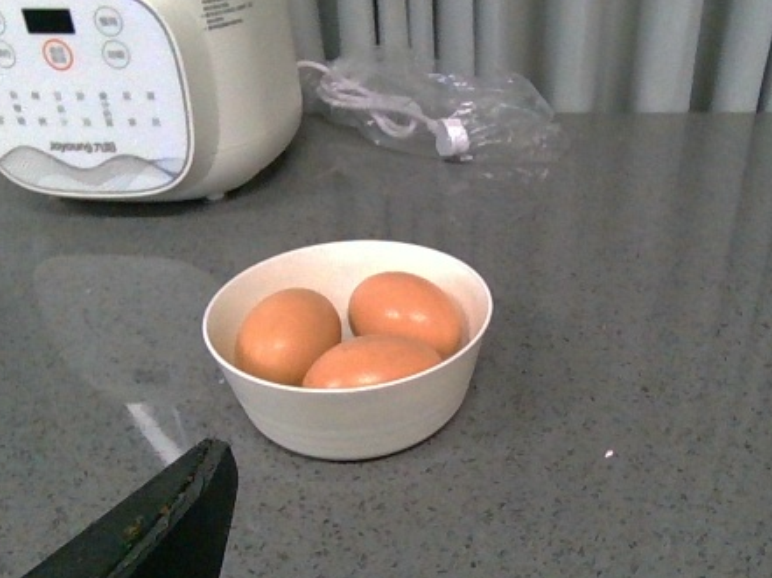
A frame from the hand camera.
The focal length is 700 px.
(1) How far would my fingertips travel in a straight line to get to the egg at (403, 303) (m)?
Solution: 0.200
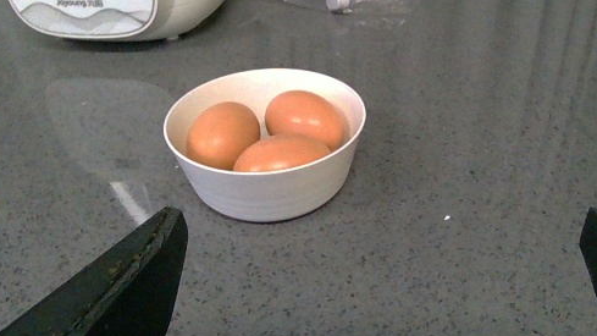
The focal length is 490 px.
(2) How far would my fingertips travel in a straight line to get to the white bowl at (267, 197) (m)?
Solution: 0.155
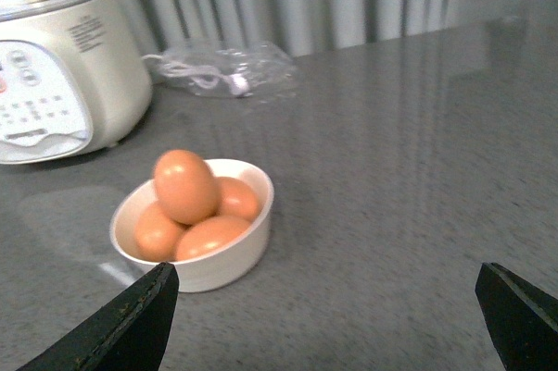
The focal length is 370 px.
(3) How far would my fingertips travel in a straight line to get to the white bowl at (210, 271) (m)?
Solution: 0.146
